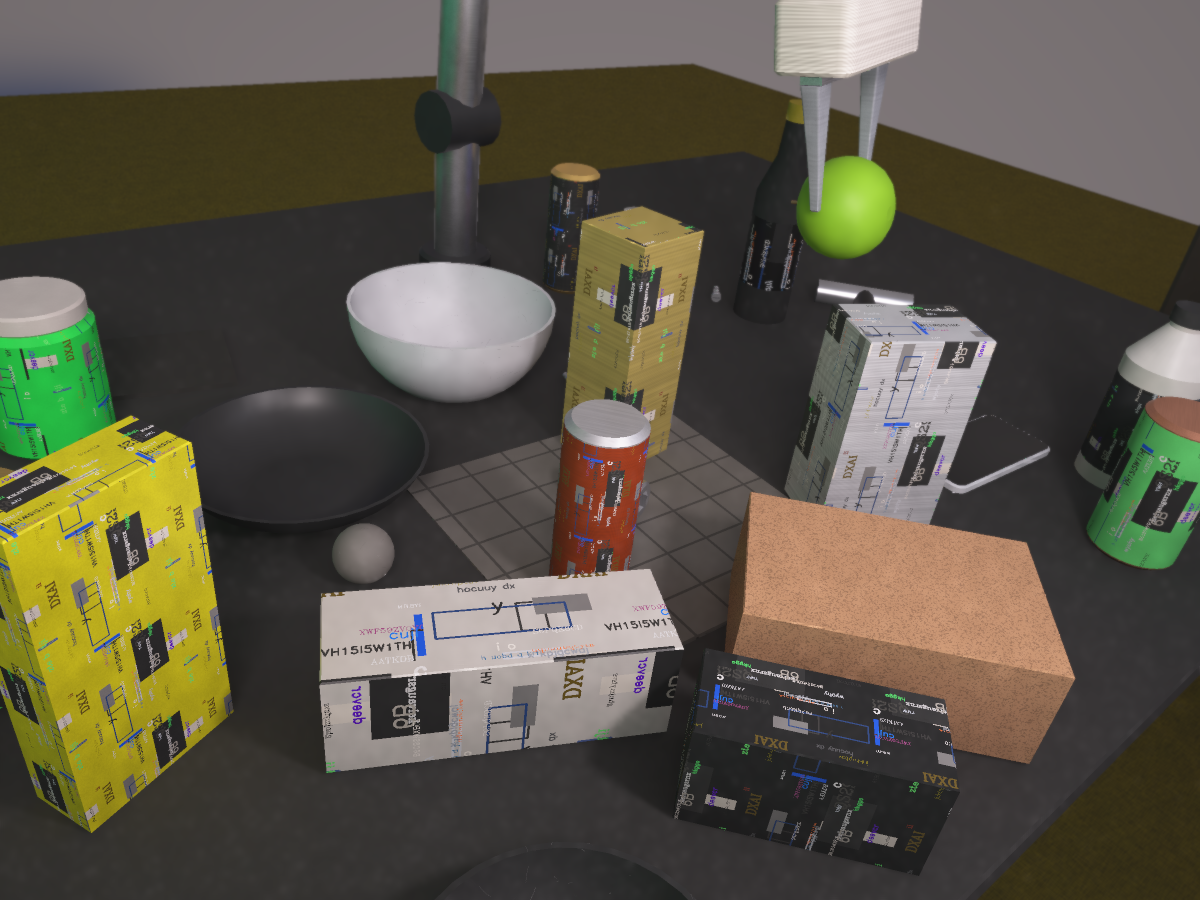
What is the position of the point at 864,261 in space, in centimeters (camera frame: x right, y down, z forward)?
(35.4, -25.2, 124.4)

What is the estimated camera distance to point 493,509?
2.283 ft

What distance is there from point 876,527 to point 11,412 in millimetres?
605

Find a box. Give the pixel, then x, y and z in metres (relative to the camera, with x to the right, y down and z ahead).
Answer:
(108, 617), at (-0.217, 0.074, 0.412)

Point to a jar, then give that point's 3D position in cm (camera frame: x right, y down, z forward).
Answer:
[49,368], at (-38.5, -5.7, 65.1)

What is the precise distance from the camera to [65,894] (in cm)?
42.3

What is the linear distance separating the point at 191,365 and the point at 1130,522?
78.3 cm

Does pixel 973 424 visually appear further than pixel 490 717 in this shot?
Yes

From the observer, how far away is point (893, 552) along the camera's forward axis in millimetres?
582

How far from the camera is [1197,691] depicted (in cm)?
169.4

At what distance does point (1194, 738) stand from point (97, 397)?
1744mm

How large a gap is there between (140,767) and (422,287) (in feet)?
1.730

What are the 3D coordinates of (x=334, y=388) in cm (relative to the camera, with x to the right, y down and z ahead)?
(-21.3, -4.9, 74.8)

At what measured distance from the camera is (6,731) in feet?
1.613

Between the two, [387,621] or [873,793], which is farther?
[387,621]

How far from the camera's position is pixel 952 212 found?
4088mm

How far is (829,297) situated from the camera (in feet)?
3.578

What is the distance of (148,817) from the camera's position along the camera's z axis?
1.505 ft

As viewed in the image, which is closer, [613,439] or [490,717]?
[490,717]
